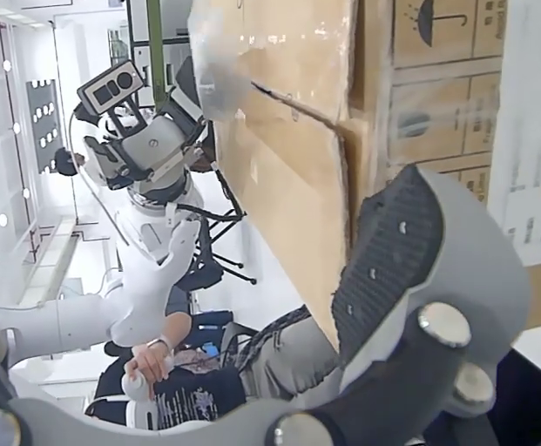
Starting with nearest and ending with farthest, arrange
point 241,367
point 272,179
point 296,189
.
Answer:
point 296,189
point 272,179
point 241,367

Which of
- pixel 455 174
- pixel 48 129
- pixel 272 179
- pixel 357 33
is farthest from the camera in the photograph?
pixel 48 129

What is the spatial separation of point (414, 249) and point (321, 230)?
5.27 inches

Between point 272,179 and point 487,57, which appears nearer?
point 487,57

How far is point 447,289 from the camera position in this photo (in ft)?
0.272

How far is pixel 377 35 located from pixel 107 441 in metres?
0.147

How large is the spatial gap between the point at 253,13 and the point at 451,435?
0.243 meters

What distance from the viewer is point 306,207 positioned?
9.31 inches

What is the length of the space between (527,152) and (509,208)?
2.5 cm

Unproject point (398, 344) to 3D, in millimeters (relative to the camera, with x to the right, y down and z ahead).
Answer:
(20, 20, 78)

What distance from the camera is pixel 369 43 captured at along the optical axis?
0.502 feet

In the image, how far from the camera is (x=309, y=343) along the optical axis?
1125 mm

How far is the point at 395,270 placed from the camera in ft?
0.290

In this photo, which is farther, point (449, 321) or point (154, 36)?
point (154, 36)

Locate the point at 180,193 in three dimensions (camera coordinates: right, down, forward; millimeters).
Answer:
(-97, -29, 439)

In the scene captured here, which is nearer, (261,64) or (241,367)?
(261,64)

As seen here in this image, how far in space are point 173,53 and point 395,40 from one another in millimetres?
2238

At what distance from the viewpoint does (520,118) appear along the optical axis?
0.185 meters

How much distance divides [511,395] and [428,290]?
2.689 ft

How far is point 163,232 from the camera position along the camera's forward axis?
0.481 meters

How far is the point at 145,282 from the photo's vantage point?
534 mm

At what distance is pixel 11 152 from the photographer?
629.5 centimetres

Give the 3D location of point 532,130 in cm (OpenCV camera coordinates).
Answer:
(10.6, -3.8, 18.9)
